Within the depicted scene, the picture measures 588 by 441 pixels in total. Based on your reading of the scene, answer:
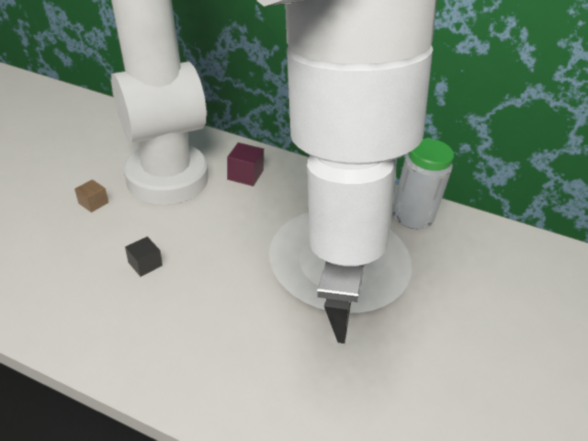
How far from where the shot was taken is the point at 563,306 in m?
0.680

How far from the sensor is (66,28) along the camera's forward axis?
1.388 m

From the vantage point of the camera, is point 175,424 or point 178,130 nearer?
point 175,424

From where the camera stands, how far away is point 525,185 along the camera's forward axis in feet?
3.704

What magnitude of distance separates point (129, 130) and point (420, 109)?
522 mm

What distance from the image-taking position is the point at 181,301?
0.642m

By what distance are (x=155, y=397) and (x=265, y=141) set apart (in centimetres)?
89.1

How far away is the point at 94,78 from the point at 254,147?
2.805 feet

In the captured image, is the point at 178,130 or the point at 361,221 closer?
the point at 361,221

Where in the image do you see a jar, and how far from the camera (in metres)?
[423, 184], 0.711 metres

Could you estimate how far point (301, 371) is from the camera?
22.91 inches

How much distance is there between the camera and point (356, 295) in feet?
0.908

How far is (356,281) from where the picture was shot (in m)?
0.285

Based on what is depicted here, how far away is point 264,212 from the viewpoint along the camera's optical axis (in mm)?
776

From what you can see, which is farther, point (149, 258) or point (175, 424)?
point (149, 258)

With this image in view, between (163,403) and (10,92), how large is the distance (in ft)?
2.387

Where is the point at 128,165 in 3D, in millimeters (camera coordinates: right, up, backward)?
(-247, 81, -780)

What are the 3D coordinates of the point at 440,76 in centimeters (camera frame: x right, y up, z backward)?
(29.7, 29.2, -106.2)
